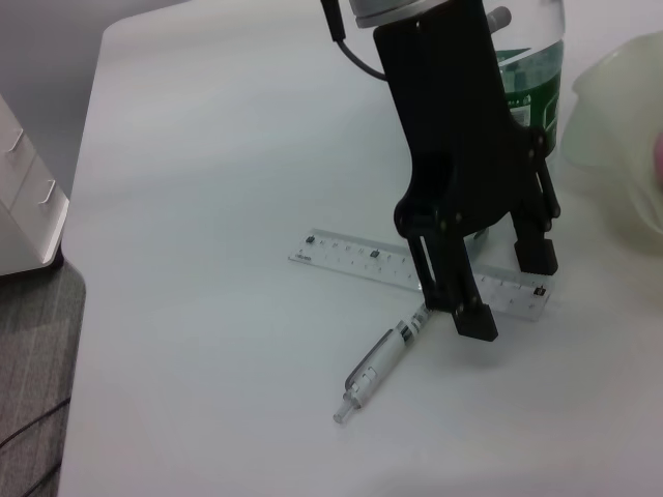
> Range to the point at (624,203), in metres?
0.379 metres
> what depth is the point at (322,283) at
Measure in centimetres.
37.8 centimetres
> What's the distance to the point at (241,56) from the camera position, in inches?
24.1 inches
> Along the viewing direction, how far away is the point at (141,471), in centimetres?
31.0 centimetres
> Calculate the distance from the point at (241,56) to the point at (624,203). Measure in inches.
15.2 inches
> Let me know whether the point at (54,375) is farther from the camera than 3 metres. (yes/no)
no
